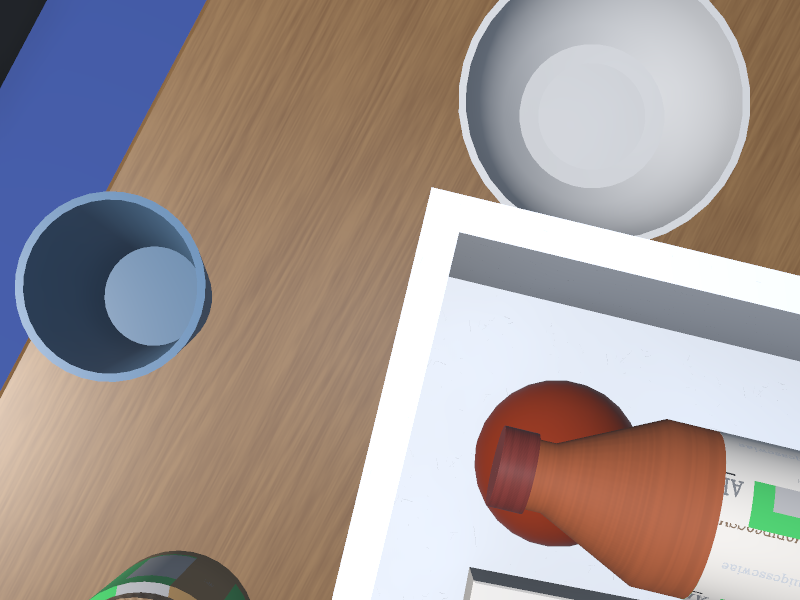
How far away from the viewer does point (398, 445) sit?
0.389 meters

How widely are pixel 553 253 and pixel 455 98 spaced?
0.236 metres

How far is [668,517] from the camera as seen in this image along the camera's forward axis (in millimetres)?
487

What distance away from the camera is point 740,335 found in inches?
21.00

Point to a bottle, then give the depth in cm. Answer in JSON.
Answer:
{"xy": [665, 506], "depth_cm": 48.7}

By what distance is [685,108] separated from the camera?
0.602m

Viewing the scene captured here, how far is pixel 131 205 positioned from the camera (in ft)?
1.714

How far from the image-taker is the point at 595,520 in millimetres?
498

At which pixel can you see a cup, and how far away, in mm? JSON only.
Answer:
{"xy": [111, 287], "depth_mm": 607}

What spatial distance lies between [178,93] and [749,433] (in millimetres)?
285

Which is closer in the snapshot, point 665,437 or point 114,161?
point 665,437

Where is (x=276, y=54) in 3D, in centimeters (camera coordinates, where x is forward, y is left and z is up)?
(61.4, 5.3, 10.6)

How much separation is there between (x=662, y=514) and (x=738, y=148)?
0.165 m

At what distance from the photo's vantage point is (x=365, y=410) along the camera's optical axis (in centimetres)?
60.9

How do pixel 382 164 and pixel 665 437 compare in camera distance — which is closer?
pixel 665 437

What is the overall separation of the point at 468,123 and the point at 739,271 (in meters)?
0.203

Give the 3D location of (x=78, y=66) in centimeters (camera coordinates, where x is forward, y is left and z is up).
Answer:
(150.4, 34.1, 24.7)

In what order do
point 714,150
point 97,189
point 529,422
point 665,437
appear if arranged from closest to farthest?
point 665,437 → point 529,422 → point 714,150 → point 97,189

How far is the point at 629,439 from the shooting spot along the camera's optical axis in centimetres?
50.6
